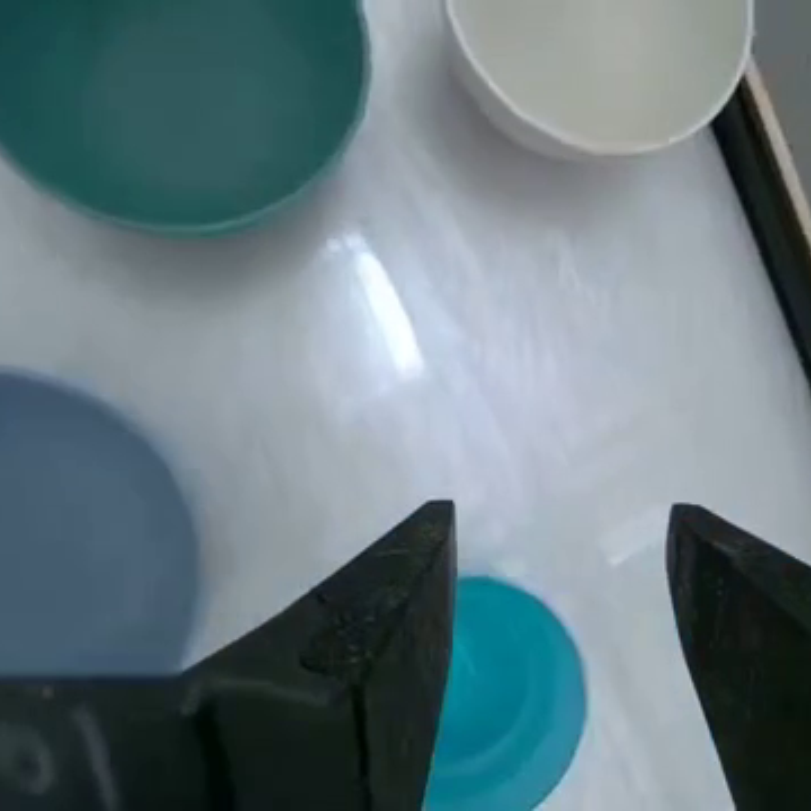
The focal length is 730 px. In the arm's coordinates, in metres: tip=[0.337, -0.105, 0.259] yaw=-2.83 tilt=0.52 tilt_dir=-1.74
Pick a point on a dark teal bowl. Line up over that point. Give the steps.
Dark teal bowl: pixel (170, 109)
Going straight down, the gripper lands at: (382, 493)
Offset right in the image: about -0.103 m
Offset up in the image: about 0.177 m
Image right, in the arm's axes = (cos(yaw), sin(yaw)) = (cos(-2.83), sin(-2.83)) = (-0.952, -0.307)
Image up, in the arm's axes = (-sin(yaw), cos(yaw)) = (0.307, -0.952)
Move = offset right * image right + offset up * image up = -0.103 * (-0.952, -0.307) + 0.177 * (0.307, -0.952) = (0.152, -0.137) m
Target = tip + move = (0.337, -0.105) + (0.152, -0.137) = (0.489, -0.242) m
Distance to move = sqrt(0.152^2 + (-0.137)^2) = 0.205 m
Lined up to begin with (within 0.02 m)? 0.205 >= 0.02, so no
